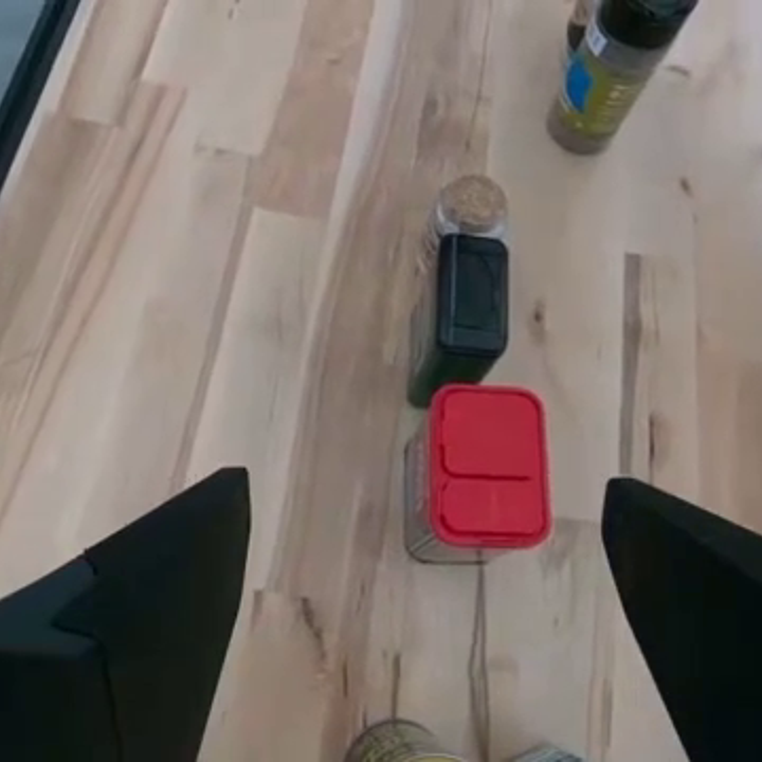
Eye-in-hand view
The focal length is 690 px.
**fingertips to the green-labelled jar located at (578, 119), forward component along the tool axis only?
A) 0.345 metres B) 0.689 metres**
A) 0.345 metres

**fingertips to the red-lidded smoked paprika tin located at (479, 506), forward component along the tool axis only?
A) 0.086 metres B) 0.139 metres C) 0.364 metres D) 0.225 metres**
B) 0.139 metres

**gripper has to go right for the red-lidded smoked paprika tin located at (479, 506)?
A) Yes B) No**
A) Yes

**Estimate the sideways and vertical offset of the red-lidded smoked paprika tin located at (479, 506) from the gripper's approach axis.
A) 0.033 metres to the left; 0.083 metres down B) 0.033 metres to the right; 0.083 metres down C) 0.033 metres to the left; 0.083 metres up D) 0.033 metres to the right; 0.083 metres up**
B) 0.033 metres to the right; 0.083 metres down

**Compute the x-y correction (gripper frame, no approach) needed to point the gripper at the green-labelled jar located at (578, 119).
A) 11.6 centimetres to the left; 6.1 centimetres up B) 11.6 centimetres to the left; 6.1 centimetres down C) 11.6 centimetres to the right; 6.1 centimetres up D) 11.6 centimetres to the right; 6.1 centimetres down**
C) 11.6 centimetres to the right; 6.1 centimetres up

